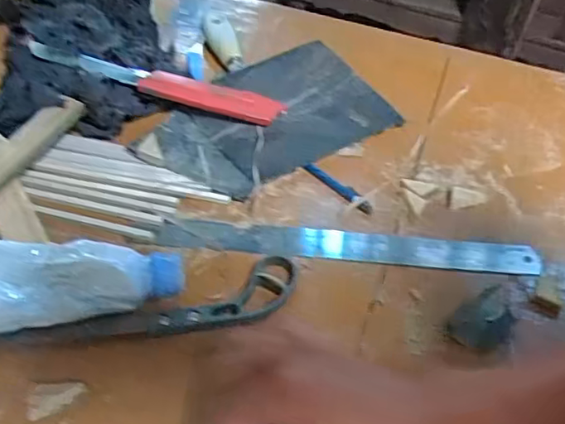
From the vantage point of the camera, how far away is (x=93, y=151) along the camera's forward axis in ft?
1.709

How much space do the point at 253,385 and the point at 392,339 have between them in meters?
0.153

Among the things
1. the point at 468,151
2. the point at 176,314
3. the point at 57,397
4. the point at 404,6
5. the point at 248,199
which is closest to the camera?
the point at 57,397

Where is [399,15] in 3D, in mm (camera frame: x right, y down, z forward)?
(379, -637, 1950)

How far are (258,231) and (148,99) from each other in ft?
0.558

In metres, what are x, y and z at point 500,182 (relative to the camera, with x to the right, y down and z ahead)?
(0.199, -0.027, 0.548)

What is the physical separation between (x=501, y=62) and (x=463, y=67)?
0.167ft

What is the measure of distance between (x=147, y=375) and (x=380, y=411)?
16.3 cm

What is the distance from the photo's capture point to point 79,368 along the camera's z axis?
15.28 inches

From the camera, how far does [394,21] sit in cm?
199.4

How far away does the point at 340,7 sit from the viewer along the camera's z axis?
203.4cm

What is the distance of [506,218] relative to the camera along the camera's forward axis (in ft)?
1.701

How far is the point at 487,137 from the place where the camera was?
589 millimetres

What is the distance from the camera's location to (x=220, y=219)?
0.489m

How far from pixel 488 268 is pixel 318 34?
0.331m

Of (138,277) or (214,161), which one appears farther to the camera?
(214,161)

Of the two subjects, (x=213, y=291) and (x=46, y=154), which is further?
(x=46, y=154)

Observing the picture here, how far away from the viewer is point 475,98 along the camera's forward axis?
628 mm

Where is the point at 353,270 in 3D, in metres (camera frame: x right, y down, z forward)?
(0.055, 0.045, 0.468)

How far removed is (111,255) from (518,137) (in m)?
0.406

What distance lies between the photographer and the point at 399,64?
0.646m

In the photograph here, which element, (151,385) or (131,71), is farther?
(131,71)

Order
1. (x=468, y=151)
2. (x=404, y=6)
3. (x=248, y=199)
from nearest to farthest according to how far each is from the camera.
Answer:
1. (x=248, y=199)
2. (x=468, y=151)
3. (x=404, y=6)
